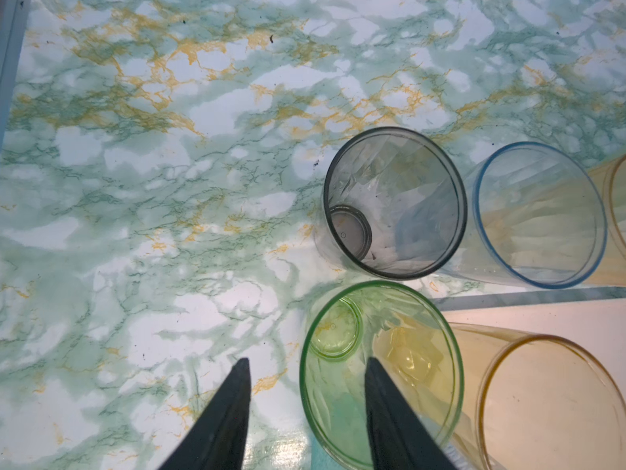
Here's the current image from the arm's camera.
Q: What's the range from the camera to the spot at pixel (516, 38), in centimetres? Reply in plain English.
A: Looking through the camera, the spot at pixel (516, 38) is about 36.7 cm away.
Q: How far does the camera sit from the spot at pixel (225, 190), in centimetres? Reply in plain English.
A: The z-distance from the camera to the spot at pixel (225, 190) is 28.4 cm.
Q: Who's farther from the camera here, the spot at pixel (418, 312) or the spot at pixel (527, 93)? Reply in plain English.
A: Between the spot at pixel (418, 312) and the spot at pixel (527, 93), the greater distance from the camera belongs to the spot at pixel (527, 93).
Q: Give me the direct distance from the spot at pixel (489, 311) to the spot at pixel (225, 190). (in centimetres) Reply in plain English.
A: The segment joining the spot at pixel (489, 311) and the spot at pixel (225, 190) has a length of 31.2 cm.
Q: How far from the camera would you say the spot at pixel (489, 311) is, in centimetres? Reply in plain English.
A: The spot at pixel (489, 311) appears at a camera distance of 30.1 cm.
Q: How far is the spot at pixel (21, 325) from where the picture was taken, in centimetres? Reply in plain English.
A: Relative to the camera, the spot at pixel (21, 325) sits at a depth of 24.3 cm.
